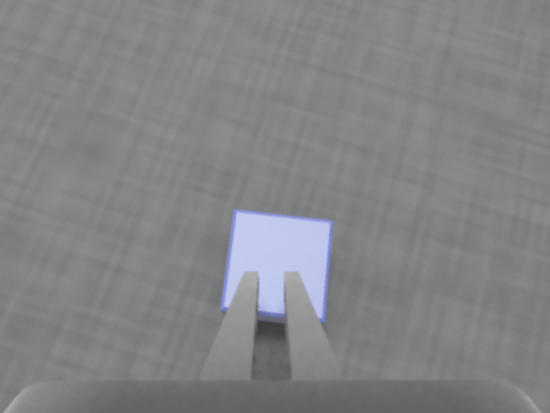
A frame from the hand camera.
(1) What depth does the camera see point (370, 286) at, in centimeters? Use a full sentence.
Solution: The depth at point (370, 286) is 22.4 centimetres.
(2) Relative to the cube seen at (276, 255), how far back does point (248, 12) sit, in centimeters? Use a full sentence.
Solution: Depth-wise, point (248, 12) exceeds the cube seen at (276, 255) by 7.2 centimetres.
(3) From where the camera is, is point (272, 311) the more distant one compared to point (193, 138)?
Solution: No.
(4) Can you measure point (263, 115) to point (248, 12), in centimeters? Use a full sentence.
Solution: A straight line from point (263, 115) to point (248, 12) would be 5.7 centimetres long.
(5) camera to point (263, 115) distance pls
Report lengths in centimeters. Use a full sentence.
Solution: Measured from the camera, point (263, 115) is 24.5 centimetres away.
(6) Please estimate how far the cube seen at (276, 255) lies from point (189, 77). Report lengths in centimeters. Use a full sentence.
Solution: A string stretched from the cube seen at (276, 255) to point (189, 77) would measure 10.9 centimetres.
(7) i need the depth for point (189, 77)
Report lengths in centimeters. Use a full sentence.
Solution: The estimated depth of point (189, 77) from the camera is 24.9 centimetres.
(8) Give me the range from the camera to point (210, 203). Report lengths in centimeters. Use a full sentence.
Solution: The depth of point (210, 203) is 23.2 centimetres.
